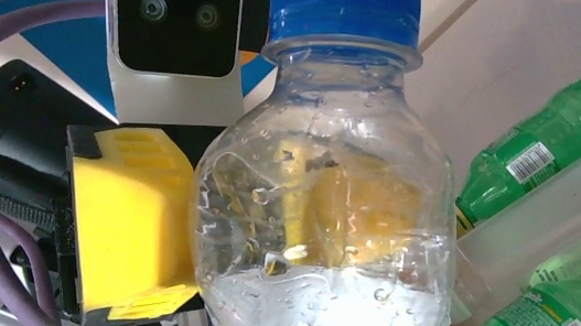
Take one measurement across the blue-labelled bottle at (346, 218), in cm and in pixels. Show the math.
Real size: about 4.8 cm
Edge pixels: (195, 218), (453, 218)
Size in the image = 453 - 195 = 258 px
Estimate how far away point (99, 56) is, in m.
0.548
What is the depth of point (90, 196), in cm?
8.6
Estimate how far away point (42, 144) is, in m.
0.193
